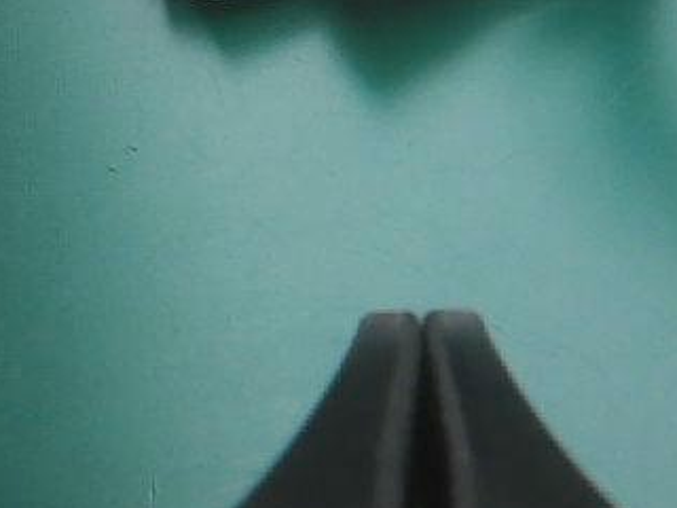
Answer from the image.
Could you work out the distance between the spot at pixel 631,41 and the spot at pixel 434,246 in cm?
around 16.0 cm
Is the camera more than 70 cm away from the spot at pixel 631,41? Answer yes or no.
no
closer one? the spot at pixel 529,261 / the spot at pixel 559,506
the spot at pixel 559,506
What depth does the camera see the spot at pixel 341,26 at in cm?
around 50.4 cm
